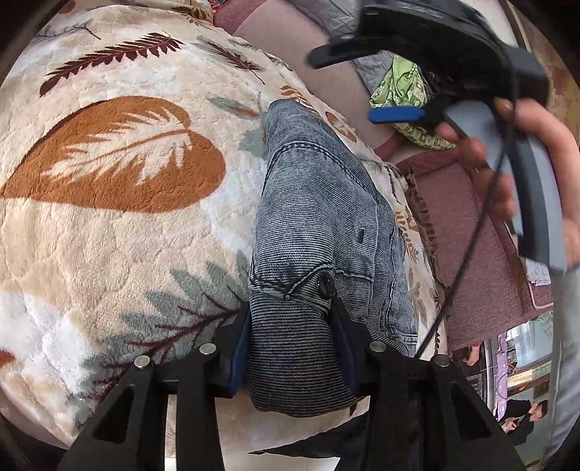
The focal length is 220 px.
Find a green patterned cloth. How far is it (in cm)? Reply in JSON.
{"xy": [401, 85], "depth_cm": 44.2}
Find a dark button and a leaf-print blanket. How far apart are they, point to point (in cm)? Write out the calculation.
Dark button: pixel (327, 290), depth ≈ 10.8 cm
Leaf-print blanket: pixel (133, 166), depth ≈ 9.8 cm
Gap across the image ≈ 12.7 cm
Depth gap = 10.8 - 9.8 = 1.0 cm
Total distance = √(gap across the image² + depth gap²) = √(12.7² + 1.0²) = 12.7 cm
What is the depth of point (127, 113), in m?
0.102
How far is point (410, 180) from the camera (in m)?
0.726
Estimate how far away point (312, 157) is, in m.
0.139
